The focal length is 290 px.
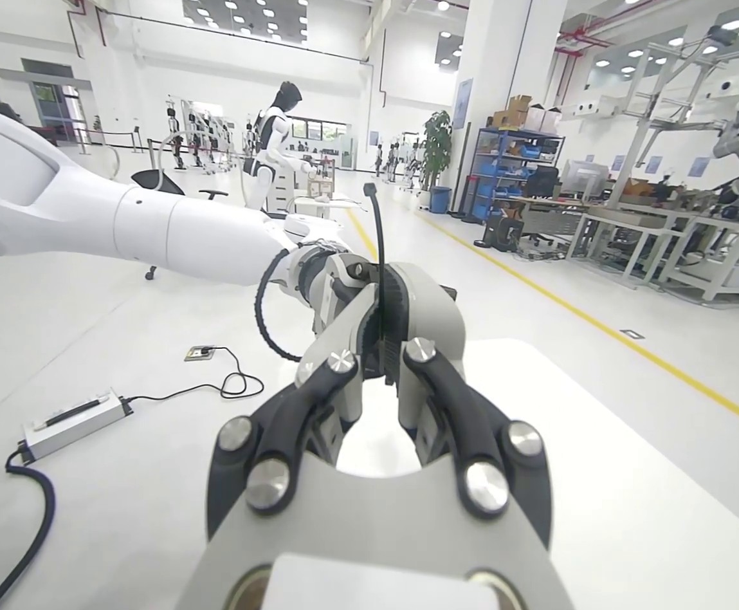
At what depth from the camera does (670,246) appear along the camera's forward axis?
9.997 ft

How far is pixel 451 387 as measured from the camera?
0.257 feet

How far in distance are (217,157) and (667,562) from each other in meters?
7.458

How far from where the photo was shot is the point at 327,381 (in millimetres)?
82

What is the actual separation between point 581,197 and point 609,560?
459.6cm

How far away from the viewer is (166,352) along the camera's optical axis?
1.576 meters

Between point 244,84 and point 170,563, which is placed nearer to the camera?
point 170,563

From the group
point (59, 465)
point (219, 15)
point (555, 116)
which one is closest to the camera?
point (59, 465)

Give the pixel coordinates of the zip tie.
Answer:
(380, 254)

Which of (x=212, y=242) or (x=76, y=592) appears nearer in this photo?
(x=212, y=242)

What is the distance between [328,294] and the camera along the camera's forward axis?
0.716 ft

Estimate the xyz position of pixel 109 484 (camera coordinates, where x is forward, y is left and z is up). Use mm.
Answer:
(1014, 839, -575)

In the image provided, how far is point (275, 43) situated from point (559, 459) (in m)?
8.449

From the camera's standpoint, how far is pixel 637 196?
3.362 m

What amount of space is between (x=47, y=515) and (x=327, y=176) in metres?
2.766

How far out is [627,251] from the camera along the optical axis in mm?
3342

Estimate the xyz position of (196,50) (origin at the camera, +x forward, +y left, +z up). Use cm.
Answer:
(579.7, 367.1, 543.3)

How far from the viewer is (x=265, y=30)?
585.2cm

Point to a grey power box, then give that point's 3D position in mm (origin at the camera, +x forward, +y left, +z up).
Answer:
[73, 421], at (1135, 1084, -421)
